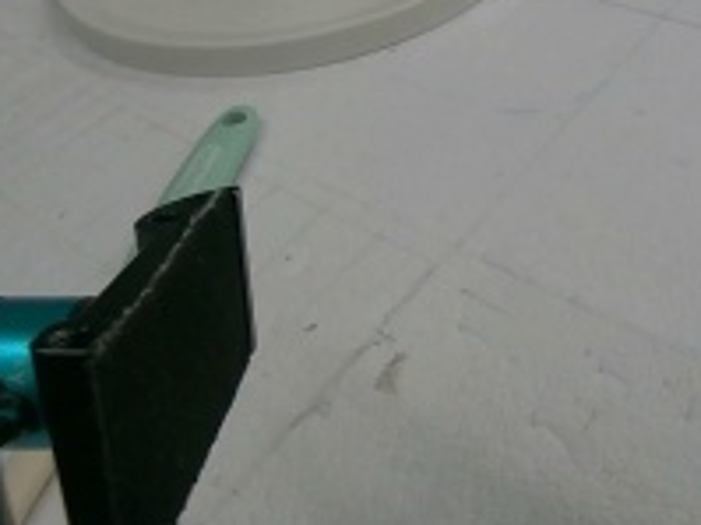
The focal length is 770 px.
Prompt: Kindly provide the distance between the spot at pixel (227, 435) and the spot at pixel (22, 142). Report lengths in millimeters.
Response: 142

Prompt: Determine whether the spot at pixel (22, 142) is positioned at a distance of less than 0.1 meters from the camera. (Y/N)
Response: N

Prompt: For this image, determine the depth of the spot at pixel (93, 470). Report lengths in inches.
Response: 2.8

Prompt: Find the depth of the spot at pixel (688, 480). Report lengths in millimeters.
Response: 145

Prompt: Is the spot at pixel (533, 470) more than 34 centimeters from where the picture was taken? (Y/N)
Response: N

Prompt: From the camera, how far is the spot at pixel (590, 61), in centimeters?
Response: 24.4

